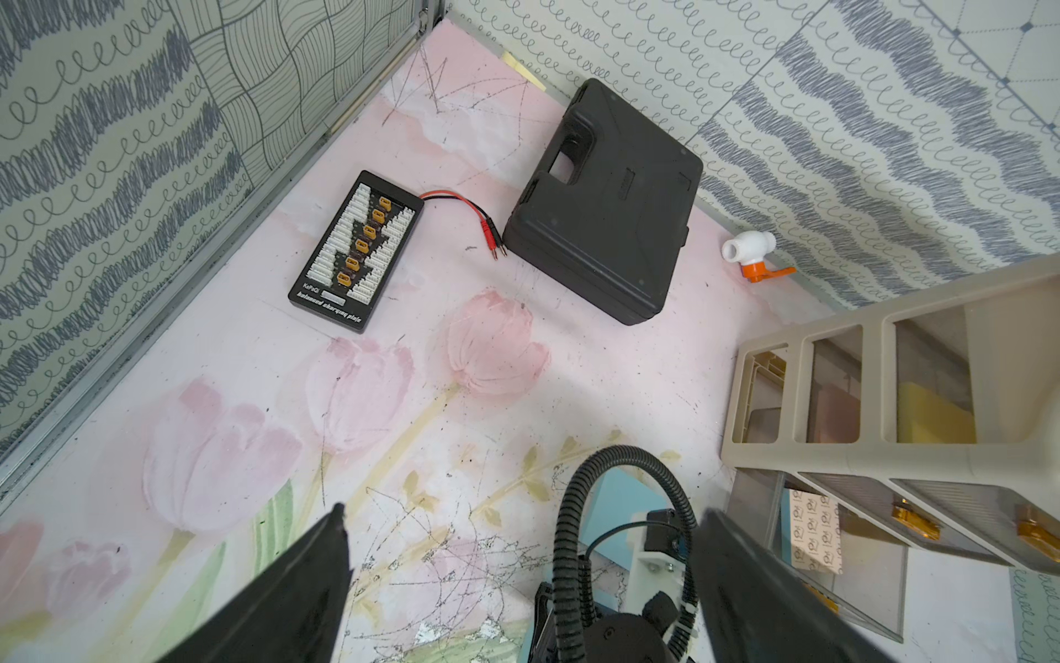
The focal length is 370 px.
Q: Teleop here, how wide is the black case at <602, 229> so I can set the jaws? A rough figure will do.
A: 187 mm
Q: From the camera's point of view, is the orange lever at <756, 272> or the black case at <602, 229> farther away?
A: The orange lever
